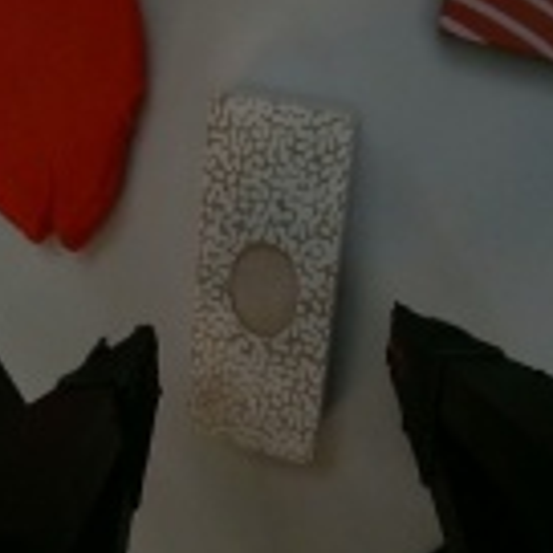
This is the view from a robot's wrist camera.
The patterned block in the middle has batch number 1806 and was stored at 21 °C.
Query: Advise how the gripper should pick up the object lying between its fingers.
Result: Close the fingers evenly on its two long sides, near the middle, and lift straight up.
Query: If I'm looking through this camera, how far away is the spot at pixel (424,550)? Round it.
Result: 19 cm
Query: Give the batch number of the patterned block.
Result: The batch number of the patterned block is 1806.
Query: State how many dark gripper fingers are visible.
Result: There are two dark gripper fingers visible.
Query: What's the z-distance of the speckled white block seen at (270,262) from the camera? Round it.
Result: 17 cm
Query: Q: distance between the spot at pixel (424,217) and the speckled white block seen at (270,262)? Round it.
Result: 4 cm
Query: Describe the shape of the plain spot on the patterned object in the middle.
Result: The plain spot is oval.
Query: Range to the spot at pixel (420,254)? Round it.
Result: 18 cm
